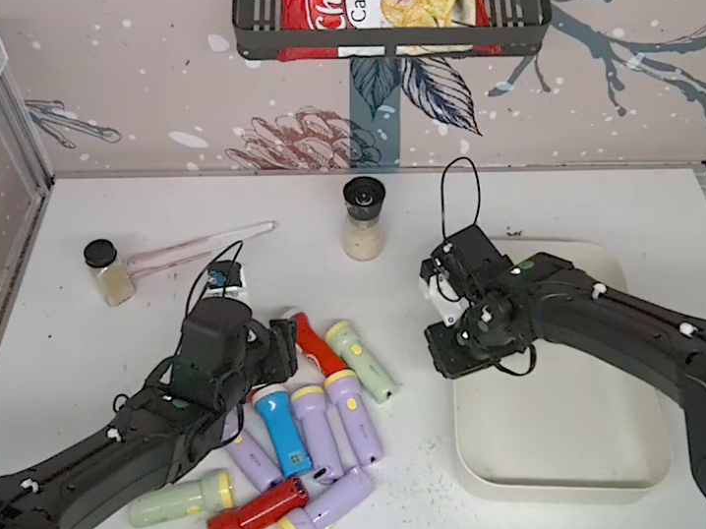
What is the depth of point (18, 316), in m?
1.065
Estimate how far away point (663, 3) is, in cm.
104.6
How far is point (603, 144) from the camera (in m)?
1.253
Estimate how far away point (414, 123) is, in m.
1.208
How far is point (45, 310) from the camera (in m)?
1.067
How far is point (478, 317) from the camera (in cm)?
72.3
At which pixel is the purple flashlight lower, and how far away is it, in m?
(327, 505), 0.839 m
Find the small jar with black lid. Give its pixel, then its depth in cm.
(115, 279), 101.9 cm
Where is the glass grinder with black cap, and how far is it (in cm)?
(364, 237), 108.4 cm
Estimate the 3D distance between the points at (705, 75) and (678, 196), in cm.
20.4
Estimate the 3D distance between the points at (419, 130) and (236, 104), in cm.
31.2
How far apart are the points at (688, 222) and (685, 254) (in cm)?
8.2
